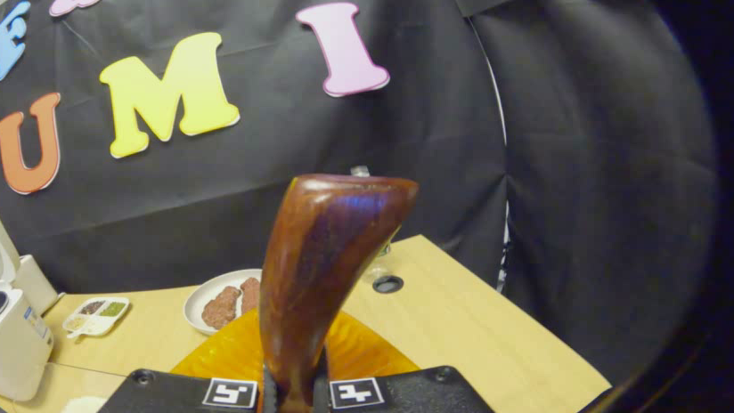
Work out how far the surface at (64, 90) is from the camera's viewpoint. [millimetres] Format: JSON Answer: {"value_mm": 364}
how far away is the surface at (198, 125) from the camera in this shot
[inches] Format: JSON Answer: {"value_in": 21.9}
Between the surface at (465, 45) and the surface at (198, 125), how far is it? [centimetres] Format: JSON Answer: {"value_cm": 77.7}
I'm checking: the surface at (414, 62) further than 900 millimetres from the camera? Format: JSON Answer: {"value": false}
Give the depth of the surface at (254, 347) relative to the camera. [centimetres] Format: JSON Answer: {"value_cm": 9.3}
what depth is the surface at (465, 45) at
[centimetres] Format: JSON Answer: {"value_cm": 67.6}
